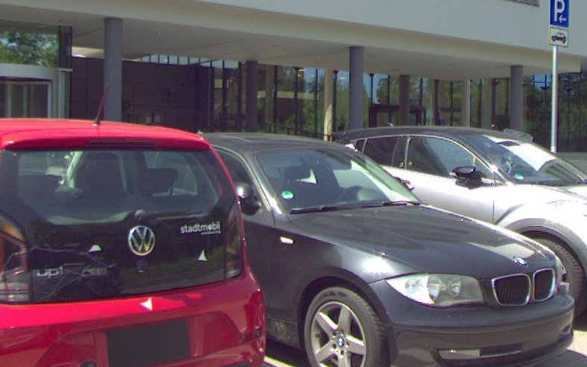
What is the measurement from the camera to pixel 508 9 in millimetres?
26248

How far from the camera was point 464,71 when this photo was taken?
32376 mm

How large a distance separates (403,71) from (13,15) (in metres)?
19.0

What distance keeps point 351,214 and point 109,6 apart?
14675 mm

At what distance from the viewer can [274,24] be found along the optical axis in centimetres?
2088

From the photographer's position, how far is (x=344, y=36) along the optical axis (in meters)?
22.5

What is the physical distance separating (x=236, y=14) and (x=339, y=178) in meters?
14.5

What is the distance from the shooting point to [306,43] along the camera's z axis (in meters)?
23.3

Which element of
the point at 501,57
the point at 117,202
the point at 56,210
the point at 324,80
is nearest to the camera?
the point at 56,210

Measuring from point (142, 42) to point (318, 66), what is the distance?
943 centimetres

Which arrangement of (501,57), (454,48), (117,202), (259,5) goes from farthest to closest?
(501,57)
(454,48)
(259,5)
(117,202)

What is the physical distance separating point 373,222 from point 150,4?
49.8 feet

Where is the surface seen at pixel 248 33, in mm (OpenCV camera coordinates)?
(-1317, -4142, 20908)

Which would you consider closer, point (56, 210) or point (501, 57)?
point (56, 210)

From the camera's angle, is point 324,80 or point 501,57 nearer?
point 501,57

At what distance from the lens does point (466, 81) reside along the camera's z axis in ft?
122

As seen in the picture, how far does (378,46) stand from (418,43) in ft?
4.98

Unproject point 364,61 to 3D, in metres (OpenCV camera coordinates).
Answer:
(2.72, -4.55, 28.57)

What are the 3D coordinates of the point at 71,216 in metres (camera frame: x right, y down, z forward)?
(-0.96, 0.14, 3.14)

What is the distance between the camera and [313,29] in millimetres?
21753

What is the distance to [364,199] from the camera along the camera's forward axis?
16.5 feet

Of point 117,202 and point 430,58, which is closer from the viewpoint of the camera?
point 117,202

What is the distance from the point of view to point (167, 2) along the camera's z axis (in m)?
18.7
